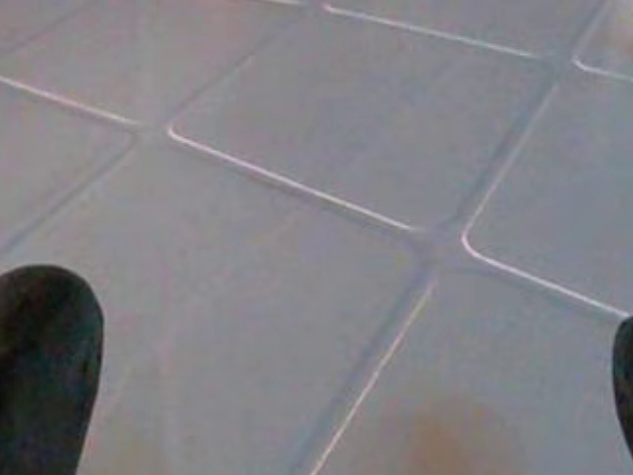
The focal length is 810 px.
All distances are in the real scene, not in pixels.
Prompt: Based on this photo, what's the distance between the point at <499, 189> and the point at <212, 297>?
Response: approximately 8.1 cm

Prompt: Based on this photo, what's the distance between the point at <12, 200> and the point at <596, 313>?
Response: approximately 16.1 cm

Prompt: Based on this photo, what's the distance between the point at <192, 244> and the point at <628, 402>?
Response: approximately 12.9 cm

Prompt: From where this photo was taken, how far away is the point at <12, 200>?
Response: approximately 23.1 cm

